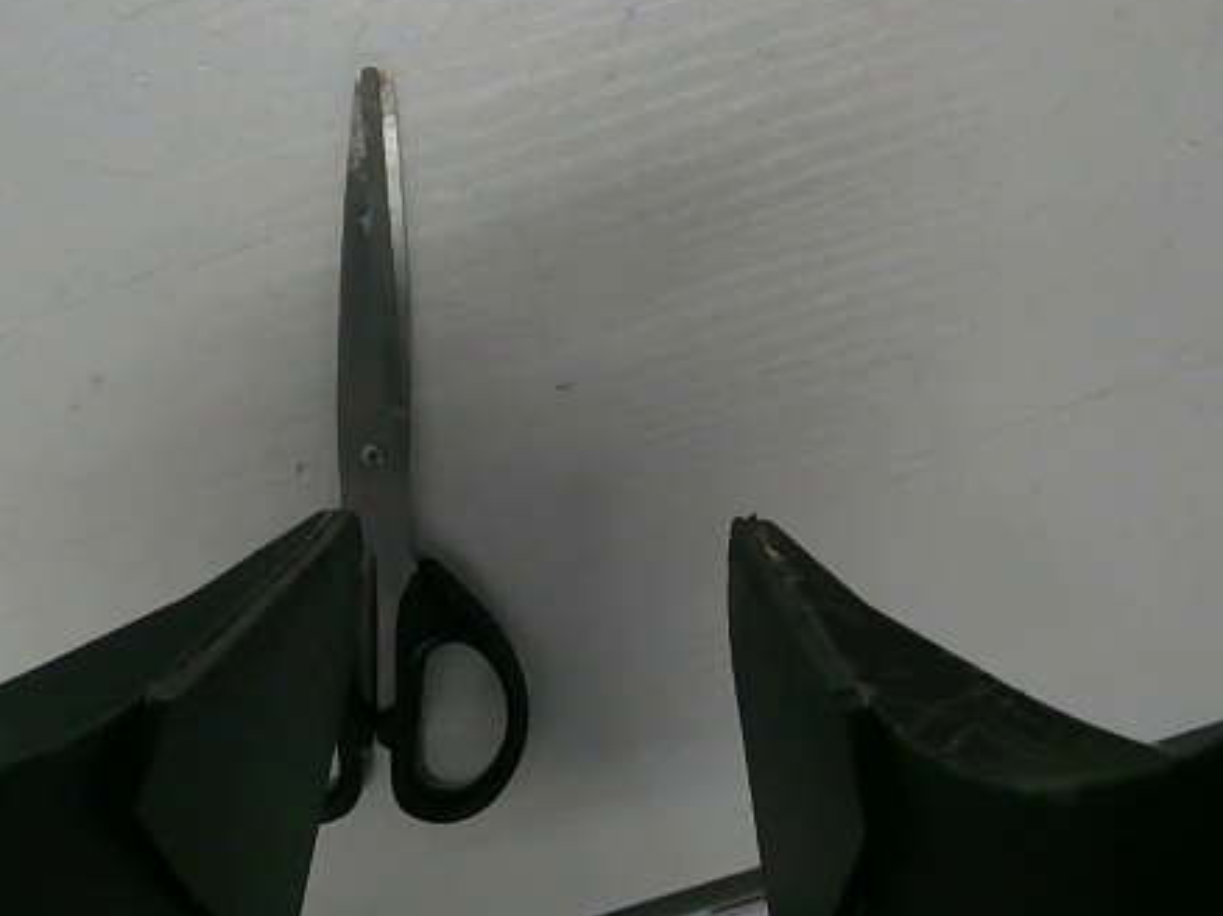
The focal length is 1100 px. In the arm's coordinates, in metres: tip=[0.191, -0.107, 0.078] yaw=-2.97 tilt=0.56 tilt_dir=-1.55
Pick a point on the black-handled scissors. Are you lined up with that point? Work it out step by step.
Black-handled scissors: at (381, 378)
Where the gripper would land: (521, 385)
Error right in the image ≈ -0.027 m
Error up in the image ≈ 0.003 m
Image right, in the arm's axes = (cos(yaw), sin(yaw)) = (cos(-2.97), sin(-2.97)) = (-0.985, -0.171)
Image up, in the arm's axes = (-sin(yaw), cos(yaw)) = (0.171, -0.985)
Move = error right * image right + error up * image up = -0.027 * (-0.985, -0.171) + 0.003 * (0.171, -0.985) = (0.027, 0.002) m
New position = tip + move = (0.191, -0.107) + (0.027, 0.002) = (0.218, -0.105) m
Length of the move = sqrt(0.027^2 + 0.002^2) = 0.027 m
Lined up (within 0.02 m)? 0.027 >= 0.02, so no
